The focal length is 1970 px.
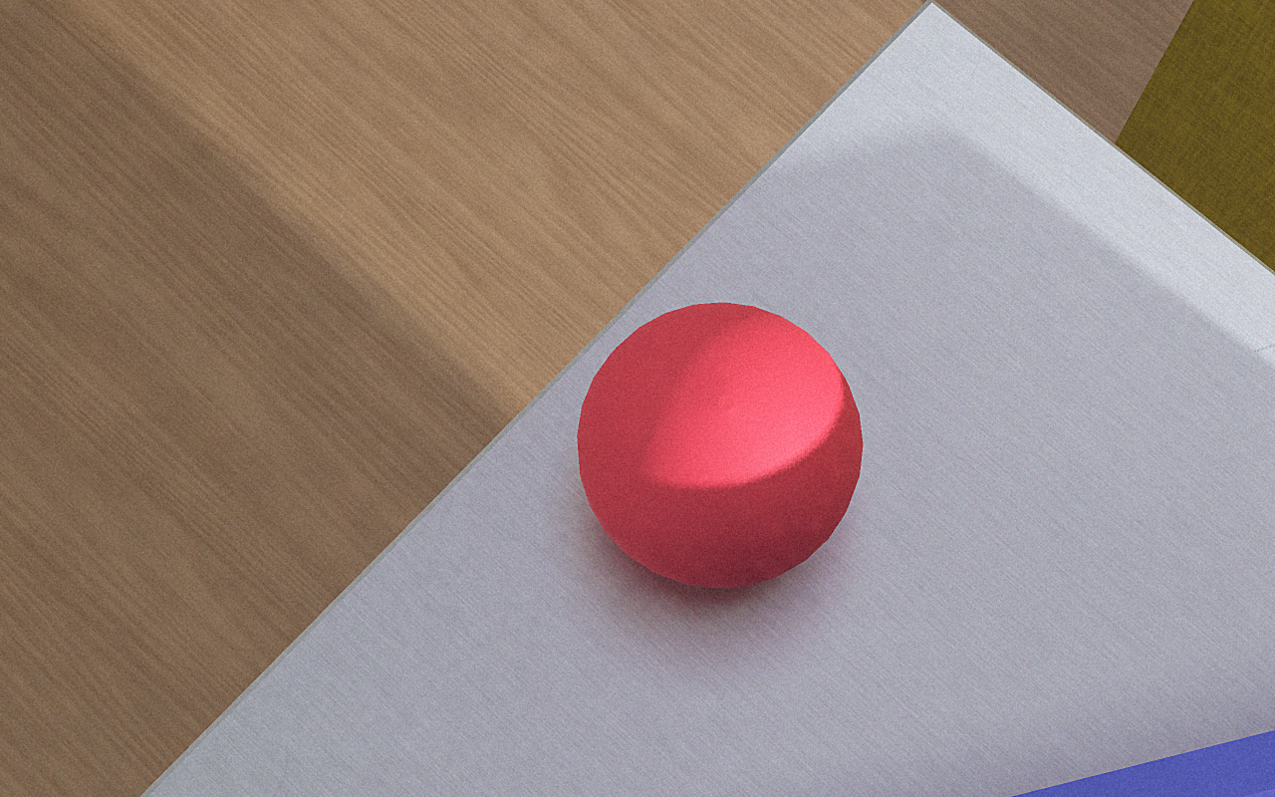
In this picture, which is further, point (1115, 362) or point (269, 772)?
point (1115, 362)

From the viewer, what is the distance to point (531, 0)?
147.6 cm

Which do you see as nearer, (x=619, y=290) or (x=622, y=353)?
(x=622, y=353)

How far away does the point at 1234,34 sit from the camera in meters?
1.079

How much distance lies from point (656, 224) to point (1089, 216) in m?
0.893

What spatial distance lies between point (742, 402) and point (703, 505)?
0.082 feet

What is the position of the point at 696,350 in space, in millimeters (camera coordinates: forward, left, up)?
(457, -14, 11)

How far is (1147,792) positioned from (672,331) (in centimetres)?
15.5

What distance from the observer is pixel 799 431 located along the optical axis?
452 millimetres

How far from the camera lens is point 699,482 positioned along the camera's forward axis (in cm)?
44.9

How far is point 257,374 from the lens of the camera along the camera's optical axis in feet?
4.551

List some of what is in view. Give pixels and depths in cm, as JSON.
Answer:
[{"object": "ball", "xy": [719, 445], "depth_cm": 44.7}]

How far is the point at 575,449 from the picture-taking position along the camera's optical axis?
51.8 cm

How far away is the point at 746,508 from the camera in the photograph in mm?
451

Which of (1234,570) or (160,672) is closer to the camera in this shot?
(1234,570)

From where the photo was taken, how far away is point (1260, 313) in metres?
0.530

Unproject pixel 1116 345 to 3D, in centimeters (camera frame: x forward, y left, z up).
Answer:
(52.7, -12.8, 1.4)

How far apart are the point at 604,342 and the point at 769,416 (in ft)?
0.292
